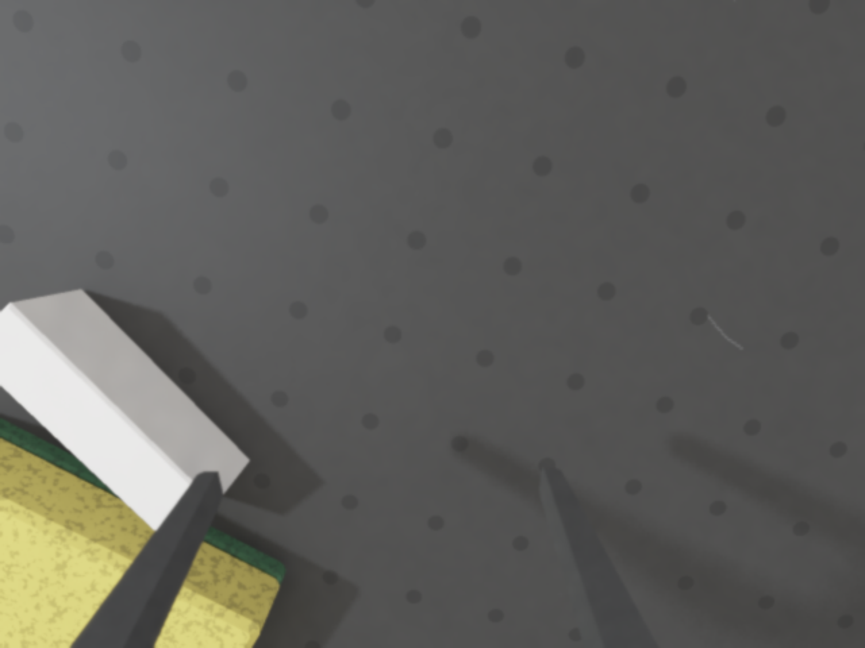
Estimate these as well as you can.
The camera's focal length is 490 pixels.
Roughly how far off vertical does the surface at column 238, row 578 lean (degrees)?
0

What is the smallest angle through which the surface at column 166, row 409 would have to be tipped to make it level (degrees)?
90

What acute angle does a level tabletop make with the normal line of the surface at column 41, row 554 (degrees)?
90

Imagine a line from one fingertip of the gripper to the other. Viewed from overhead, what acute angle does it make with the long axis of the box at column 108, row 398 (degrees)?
50

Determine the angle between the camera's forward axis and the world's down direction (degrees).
12

